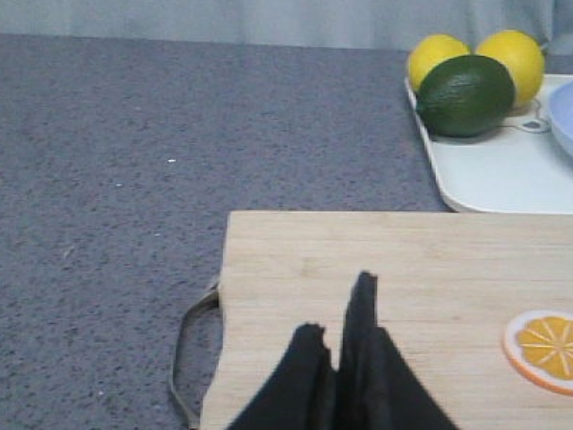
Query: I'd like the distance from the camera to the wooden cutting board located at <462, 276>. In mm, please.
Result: ~392 millimetres
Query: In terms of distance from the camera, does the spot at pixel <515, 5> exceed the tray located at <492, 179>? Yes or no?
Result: Yes
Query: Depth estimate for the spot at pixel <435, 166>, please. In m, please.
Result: ~0.511 metres
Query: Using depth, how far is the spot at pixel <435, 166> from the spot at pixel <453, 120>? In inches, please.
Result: ~2.4 inches
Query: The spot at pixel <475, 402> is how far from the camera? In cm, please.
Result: ~31.1 centimetres
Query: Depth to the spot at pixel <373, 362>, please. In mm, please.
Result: ~102 millimetres
